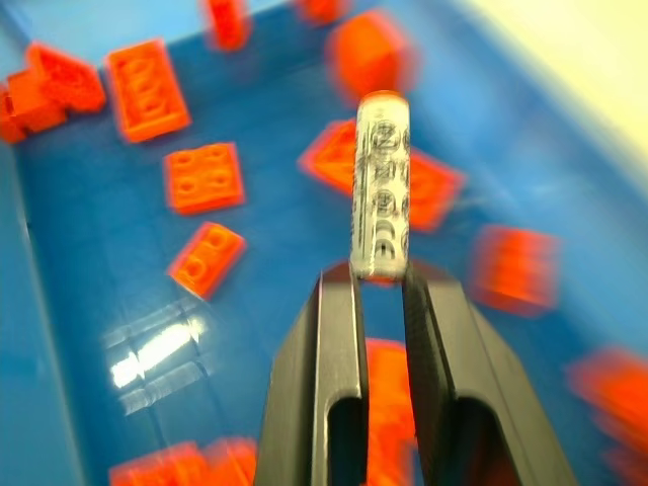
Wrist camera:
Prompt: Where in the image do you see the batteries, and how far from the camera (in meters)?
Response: (x=380, y=183), 0.105m

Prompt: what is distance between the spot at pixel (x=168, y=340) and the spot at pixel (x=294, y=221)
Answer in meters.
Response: ~0.076m

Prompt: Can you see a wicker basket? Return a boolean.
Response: false

